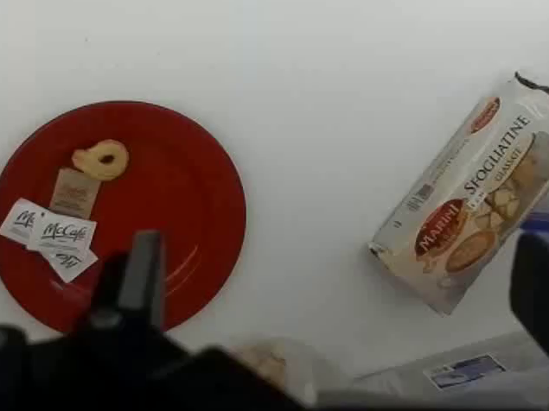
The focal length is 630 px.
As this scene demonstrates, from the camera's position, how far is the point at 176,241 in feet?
2.183

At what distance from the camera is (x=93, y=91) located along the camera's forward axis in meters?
0.598

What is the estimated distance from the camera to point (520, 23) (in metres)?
0.713

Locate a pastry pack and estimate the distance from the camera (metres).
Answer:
[475,194], 0.679 metres

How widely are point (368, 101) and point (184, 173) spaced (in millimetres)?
212

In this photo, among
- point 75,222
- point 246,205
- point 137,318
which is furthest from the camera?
point 246,205

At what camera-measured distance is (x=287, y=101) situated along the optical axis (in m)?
0.660

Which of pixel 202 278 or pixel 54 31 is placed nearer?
pixel 54 31

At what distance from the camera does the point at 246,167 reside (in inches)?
26.35

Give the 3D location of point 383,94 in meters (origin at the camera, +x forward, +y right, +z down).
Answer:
(0.690, 0.115, -0.119)

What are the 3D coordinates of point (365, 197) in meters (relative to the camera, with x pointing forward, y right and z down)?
(0.722, 0.100, -0.010)

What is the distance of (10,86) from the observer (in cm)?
57.3

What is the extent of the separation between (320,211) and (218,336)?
0.181 m

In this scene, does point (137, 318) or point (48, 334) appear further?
point (48, 334)

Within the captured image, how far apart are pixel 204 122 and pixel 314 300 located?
24.7 cm

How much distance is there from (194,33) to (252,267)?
0.857 feet

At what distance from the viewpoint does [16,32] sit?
0.560 metres

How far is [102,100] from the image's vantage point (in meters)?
0.602
